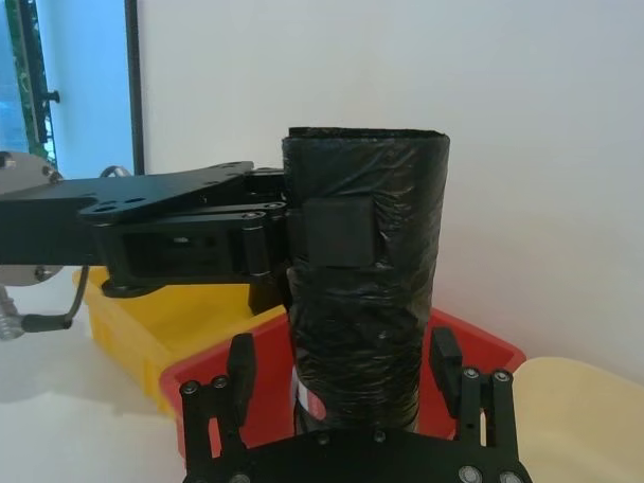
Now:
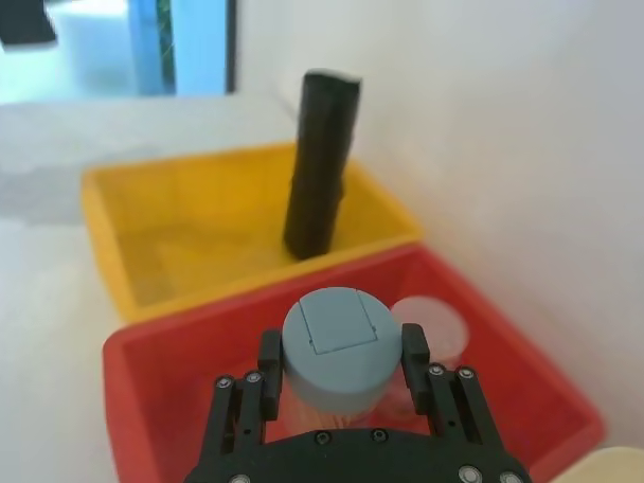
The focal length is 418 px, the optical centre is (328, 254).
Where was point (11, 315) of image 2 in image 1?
[20, 413]
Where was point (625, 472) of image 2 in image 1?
[547, 378]
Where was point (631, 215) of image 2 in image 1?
[495, 222]
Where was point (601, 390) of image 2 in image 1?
[516, 345]
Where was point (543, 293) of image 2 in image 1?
[459, 292]
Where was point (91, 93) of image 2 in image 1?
out of view
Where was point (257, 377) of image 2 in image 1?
on the gripper
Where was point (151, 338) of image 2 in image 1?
[197, 372]
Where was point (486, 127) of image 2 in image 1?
hidden
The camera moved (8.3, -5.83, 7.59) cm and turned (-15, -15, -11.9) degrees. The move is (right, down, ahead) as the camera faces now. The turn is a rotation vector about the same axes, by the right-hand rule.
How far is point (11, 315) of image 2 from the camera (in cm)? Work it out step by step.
In image 1: (20, 413)
Lens distortion: small
Without the rotation = (20, 413) rotated by (15, 15, 11.9) degrees = (162, 240)
Disparity in x = 162 - 11 = 151 px
Pixels from centre = 162 - 328 = -166 px
Depth = (focal length * move right - pixels from centre * move ahead) / disparity = (418 * 8.3 - (-166) * 7.59) / 151 = (3469.4 - (-1259.94)) / 151 = 4729.34 / 151 = 31.3 cm
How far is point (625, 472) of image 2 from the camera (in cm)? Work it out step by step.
In image 1: (547, 378)
Lens distortion: small
Without the rotation = (547, 378) rotated by (15, 15, 11.9) degrees = (666, 336)
Disparity in y = 336 - 472 = -136 px
Pixels from centre = 336 - 254 = 82 px
Depth = (focal length * move down - pixels from centre * move ahead) / disparity = (418 * (-5.83) - 82 * 7.59) / (-136) = (-2436.94 - 622.38) / (-136) = -3059.32 / (-136) = 22.5 cm
